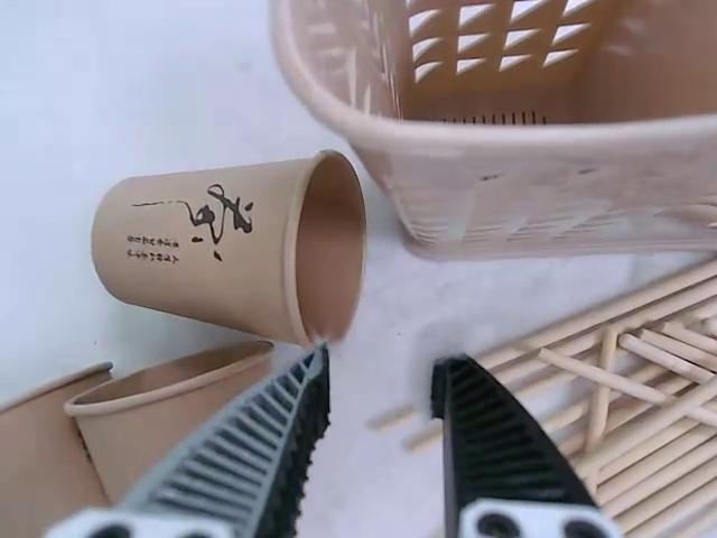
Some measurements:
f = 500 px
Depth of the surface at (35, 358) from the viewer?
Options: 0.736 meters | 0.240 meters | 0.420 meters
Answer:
0.240 meters
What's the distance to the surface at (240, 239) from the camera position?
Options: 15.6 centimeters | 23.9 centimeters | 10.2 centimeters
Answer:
15.6 centimeters
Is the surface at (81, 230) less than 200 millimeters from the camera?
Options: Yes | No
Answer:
No
